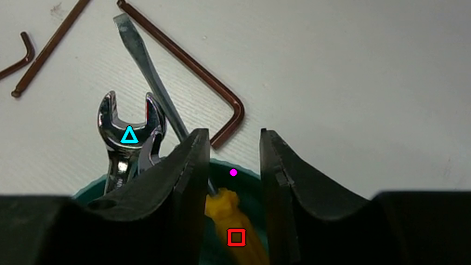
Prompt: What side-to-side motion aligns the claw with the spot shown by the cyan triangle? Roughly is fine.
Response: 4 centimeters left

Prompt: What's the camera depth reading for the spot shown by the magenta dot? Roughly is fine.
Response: 17 centimeters

